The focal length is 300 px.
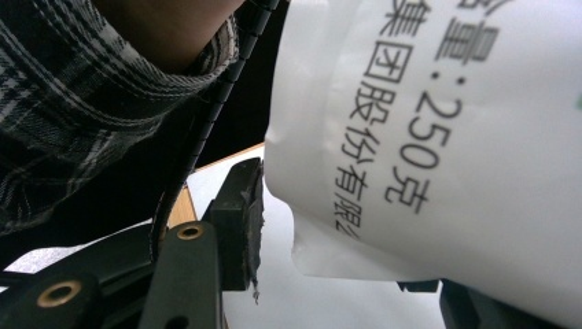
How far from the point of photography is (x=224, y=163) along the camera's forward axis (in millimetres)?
420

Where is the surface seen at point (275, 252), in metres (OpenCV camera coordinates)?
(-0.013, 0.076, 0.254)

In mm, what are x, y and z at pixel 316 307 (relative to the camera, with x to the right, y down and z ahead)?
(18, 98, 203)

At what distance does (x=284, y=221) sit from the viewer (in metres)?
0.286

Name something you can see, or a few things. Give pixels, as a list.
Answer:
- pouch (466, 137)

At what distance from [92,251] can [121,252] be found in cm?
4.4

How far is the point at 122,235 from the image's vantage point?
403 millimetres

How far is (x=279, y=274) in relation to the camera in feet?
0.766

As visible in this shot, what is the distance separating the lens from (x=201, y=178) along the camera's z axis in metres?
0.401

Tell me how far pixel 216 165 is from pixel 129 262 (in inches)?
6.33

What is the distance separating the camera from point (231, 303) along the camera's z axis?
22.4 centimetres

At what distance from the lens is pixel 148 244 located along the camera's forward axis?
0.379m

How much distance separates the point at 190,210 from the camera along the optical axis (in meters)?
0.353
